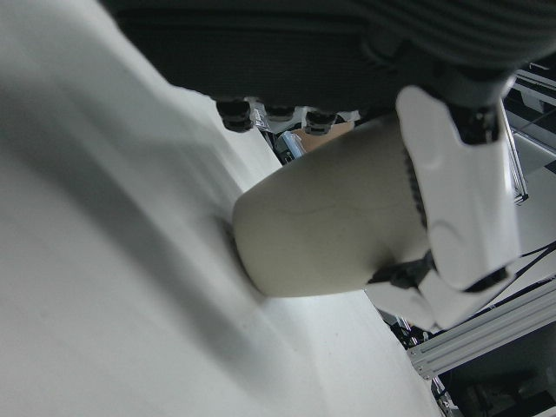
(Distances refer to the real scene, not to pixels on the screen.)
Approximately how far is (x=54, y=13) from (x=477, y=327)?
0.76m

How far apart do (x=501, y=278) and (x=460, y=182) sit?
0.092ft

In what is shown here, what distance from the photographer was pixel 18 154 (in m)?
0.09

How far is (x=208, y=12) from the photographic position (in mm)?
75

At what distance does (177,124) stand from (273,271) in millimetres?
98

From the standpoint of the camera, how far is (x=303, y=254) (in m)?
0.16

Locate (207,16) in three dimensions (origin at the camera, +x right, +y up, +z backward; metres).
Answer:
(-0.014, 0.036, -0.076)

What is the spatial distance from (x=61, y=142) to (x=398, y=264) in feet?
0.36

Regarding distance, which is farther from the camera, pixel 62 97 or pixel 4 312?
pixel 62 97

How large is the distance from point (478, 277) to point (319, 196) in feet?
0.21

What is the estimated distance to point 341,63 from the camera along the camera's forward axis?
0.273ft

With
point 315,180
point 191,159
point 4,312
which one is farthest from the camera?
point 191,159

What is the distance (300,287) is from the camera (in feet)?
0.55

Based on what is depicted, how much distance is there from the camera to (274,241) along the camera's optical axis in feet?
0.53

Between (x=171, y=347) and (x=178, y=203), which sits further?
(x=178, y=203)

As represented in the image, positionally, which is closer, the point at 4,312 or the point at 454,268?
the point at 4,312

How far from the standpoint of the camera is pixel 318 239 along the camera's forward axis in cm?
14.9

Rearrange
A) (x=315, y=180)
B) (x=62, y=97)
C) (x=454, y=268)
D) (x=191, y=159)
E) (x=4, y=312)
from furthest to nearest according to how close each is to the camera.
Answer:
(x=191, y=159) > (x=315, y=180) > (x=62, y=97) > (x=454, y=268) > (x=4, y=312)

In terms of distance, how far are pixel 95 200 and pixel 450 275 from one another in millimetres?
94

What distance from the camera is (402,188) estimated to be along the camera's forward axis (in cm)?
12.8

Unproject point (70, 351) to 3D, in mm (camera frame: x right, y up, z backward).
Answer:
(-40, -28, -77)

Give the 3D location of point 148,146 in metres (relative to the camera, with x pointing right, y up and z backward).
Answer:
(-0.053, 0.024, -0.162)

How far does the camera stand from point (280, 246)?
16.1cm
